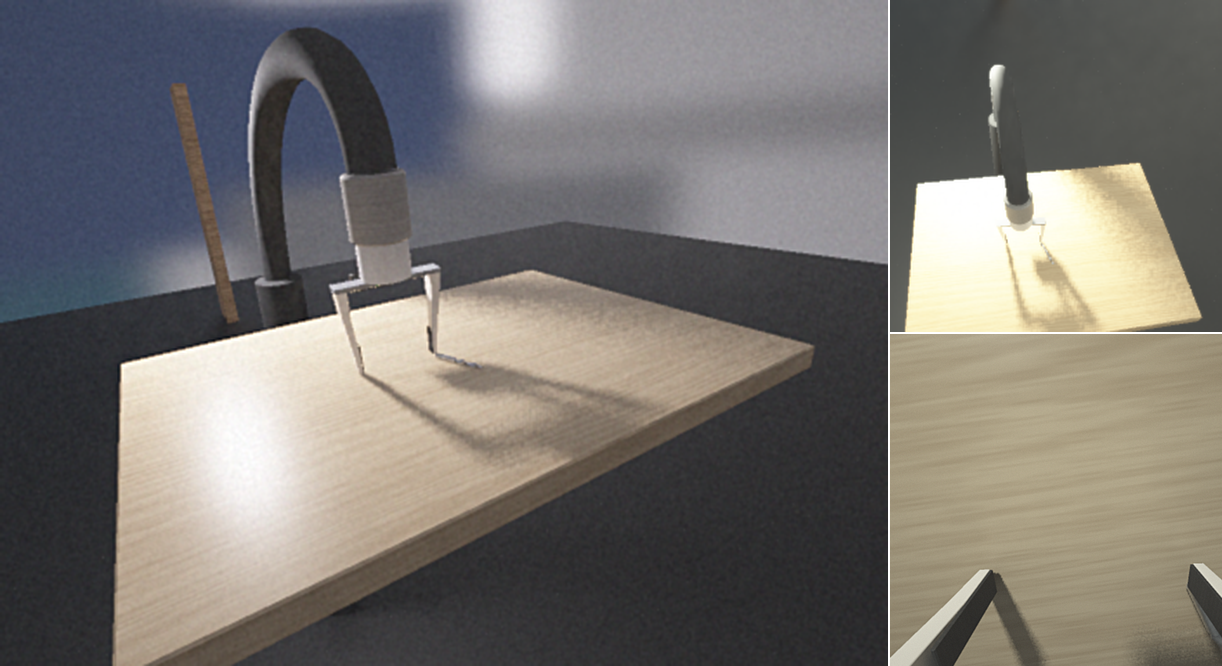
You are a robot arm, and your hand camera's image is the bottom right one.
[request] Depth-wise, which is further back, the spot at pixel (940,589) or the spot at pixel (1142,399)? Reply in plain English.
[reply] The spot at pixel (940,589).
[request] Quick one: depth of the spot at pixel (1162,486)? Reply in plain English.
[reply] Roughly 3.0 in.
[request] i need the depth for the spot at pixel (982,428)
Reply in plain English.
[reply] About 3.2 in from the camera.
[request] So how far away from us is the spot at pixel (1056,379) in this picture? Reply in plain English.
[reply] Depth: 2.9 in.
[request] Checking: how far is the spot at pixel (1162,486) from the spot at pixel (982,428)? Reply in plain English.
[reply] I get 3.0 in.
